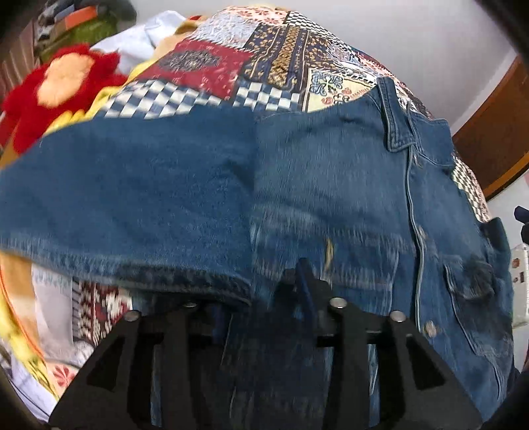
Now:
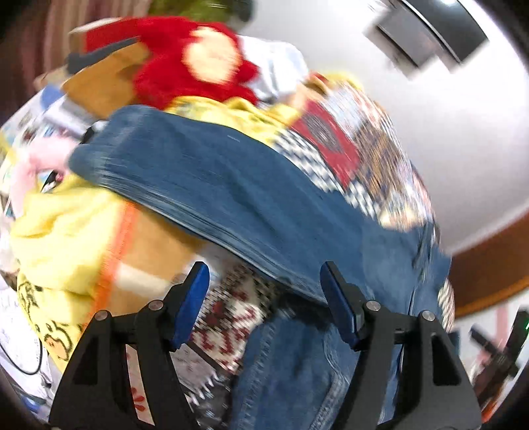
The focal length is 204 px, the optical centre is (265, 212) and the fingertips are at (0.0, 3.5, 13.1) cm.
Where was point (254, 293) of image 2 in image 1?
[119, 284]
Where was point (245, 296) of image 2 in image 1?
[116, 291]
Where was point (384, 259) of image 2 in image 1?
[319, 158]
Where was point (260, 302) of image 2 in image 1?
[129, 293]
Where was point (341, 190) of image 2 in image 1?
[213, 101]
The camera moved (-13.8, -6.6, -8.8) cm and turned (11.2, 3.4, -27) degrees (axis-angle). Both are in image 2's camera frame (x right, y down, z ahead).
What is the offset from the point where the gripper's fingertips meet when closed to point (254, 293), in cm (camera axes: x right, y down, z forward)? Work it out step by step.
In image 1: (119, 284)
Lens distortion: too large to triangulate
Depth by eye ≈ 19.6 cm
Right of the camera ≈ -1.1 cm
Down from the camera ≈ 8.3 cm
Offset = (right, down, depth) - fingertips = (-1.1, 8.3, 19.6) - (0.0, 3.5, 13.1) = (-1.1, 4.8, 6.5) cm
Would closing now pinch that exact spot? no
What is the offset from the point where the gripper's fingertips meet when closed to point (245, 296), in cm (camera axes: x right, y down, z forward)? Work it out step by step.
In image 1: (116, 291)
Lens distortion: too large to triangulate
Depth by eye ≈ 19.2 cm
Right of the camera ≈ -2.0 cm
Down from the camera ≈ 8.5 cm
Offset = (right, down, depth) - fingertips = (-2.0, 8.5, 19.2) - (0.0, 3.5, 13.1) = (-2.0, 5.0, 6.1) cm
Would closing now pinch that exact spot? no
